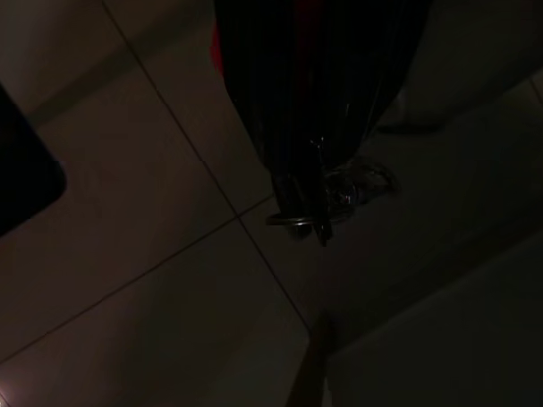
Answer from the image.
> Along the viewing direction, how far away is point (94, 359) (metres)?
I'd estimate 0.758 metres.
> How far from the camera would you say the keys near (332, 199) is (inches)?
I'd say 3.7 inches.
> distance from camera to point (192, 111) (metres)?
Depth: 0.643 metres.
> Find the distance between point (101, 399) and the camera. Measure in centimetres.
Approximately 77.4 centimetres.
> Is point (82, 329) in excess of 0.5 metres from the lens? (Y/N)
Y.
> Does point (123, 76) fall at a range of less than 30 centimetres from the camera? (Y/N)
N.
